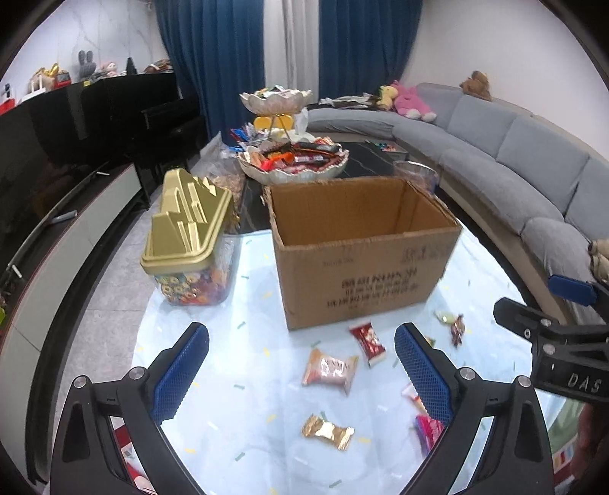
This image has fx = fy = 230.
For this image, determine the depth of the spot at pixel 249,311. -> 34.6 cm.
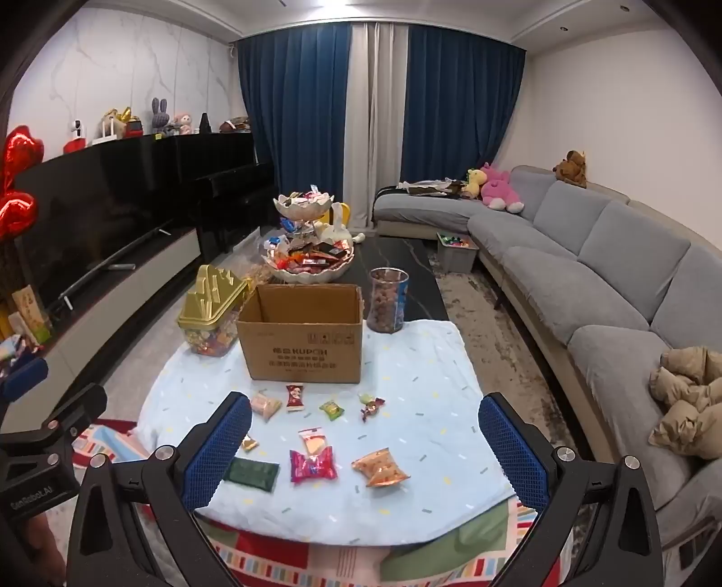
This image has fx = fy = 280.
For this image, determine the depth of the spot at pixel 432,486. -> 36.6 cm.
